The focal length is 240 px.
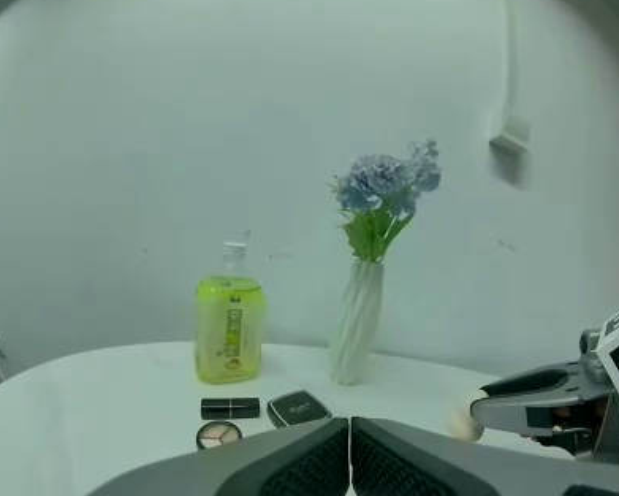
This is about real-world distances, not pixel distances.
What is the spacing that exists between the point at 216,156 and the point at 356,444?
1.839ft

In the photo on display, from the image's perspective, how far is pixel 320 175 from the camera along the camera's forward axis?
49.6 centimetres

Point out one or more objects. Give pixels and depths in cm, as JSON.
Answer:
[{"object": "yellow-green pump bottle", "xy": [230, 328], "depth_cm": 31.3}, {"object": "black square compact", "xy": [298, 409], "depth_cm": 26.2}, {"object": "round eyeshadow compact", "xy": [219, 436], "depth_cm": 20.3}]

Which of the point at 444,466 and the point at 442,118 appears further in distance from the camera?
the point at 442,118

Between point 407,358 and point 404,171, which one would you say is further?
point 407,358

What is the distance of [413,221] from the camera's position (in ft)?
1.590

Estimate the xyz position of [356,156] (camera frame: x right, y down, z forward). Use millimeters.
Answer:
(93, -192, 489)

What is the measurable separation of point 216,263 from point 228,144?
0.252 meters

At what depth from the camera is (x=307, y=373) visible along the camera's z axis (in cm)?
38.3

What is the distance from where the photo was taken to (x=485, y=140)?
466 millimetres

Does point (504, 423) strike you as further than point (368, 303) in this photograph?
No

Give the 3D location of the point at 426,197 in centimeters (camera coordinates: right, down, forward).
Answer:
(24.5, -11.7, 48.1)

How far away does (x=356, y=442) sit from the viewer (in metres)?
0.076

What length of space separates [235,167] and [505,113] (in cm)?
60.2

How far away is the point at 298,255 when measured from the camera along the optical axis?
505 millimetres

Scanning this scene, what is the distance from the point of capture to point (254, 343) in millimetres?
338

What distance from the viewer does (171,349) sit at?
39.0cm

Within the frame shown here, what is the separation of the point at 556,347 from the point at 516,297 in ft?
0.922
